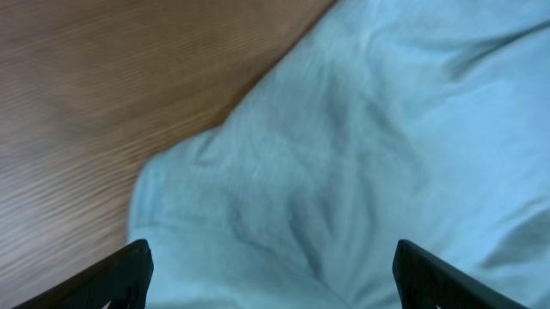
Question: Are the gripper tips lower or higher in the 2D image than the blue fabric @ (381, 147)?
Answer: In the 2D image, the gripper tips appear lower than the blue fabric @ (381, 147).

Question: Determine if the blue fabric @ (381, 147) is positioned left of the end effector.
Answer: No.

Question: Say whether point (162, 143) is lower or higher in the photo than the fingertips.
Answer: Point (162, 143) is higher in the photo.

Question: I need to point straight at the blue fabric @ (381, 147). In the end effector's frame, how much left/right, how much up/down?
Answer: It's 85 millimeters right and 20 millimeters down.

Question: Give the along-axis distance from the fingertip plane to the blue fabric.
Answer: Around 133 millimeters forward.

